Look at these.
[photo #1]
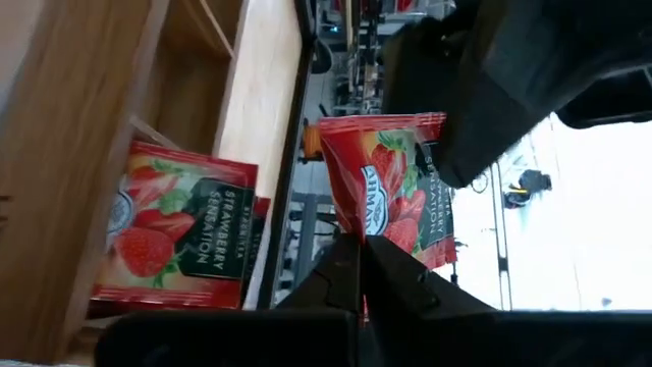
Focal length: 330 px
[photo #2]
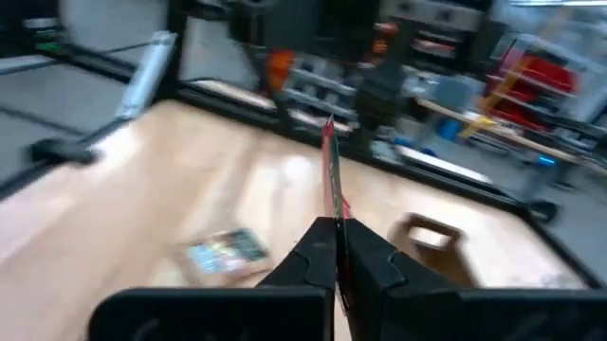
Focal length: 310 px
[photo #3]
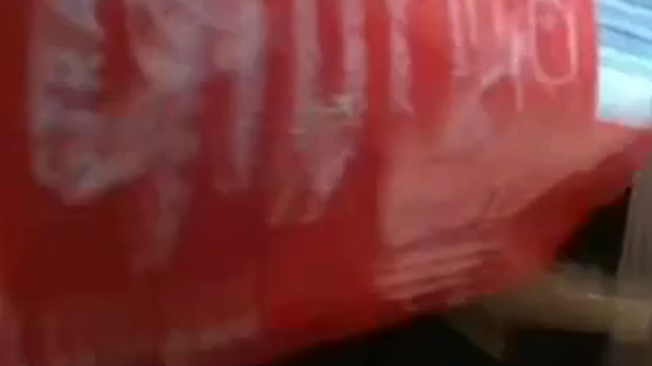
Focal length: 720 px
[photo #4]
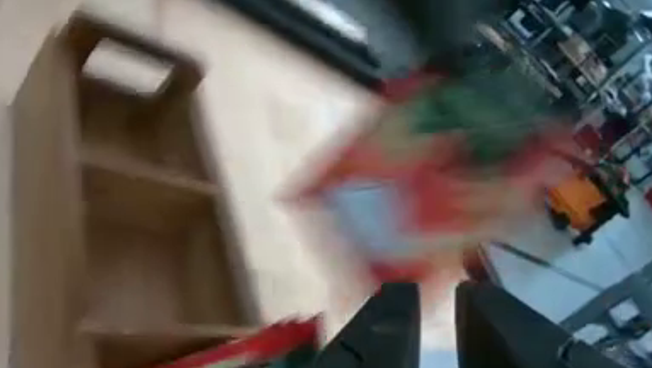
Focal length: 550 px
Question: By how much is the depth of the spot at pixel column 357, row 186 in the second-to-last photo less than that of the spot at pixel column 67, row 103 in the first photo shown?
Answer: 36 mm.

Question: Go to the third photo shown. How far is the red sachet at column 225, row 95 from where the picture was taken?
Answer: Around 86 mm.

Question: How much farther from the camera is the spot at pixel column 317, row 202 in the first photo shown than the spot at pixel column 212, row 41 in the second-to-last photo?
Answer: 2723 mm.

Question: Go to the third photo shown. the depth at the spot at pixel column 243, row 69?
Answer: Around 85 mm.

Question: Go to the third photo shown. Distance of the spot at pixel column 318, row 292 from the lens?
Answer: Around 93 mm.

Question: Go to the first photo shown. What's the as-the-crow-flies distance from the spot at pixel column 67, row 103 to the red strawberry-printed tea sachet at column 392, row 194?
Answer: Around 129 mm.

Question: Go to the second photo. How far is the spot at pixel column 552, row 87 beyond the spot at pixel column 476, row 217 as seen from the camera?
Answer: Around 3233 mm.

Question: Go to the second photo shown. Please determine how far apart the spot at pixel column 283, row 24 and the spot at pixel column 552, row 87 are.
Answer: Around 4895 mm.

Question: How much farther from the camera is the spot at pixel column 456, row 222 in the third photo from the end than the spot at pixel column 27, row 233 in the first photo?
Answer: 395 mm.

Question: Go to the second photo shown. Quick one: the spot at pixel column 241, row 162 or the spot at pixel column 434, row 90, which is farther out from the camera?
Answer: The spot at pixel column 434, row 90.

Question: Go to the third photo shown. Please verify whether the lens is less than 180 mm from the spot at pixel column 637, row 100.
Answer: Yes.

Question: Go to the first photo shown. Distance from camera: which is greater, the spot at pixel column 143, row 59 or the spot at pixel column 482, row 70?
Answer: The spot at pixel column 143, row 59.

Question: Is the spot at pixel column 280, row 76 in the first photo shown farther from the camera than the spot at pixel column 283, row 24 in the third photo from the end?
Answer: Yes.

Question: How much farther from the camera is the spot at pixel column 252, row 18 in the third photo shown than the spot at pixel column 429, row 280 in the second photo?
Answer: 24 mm.

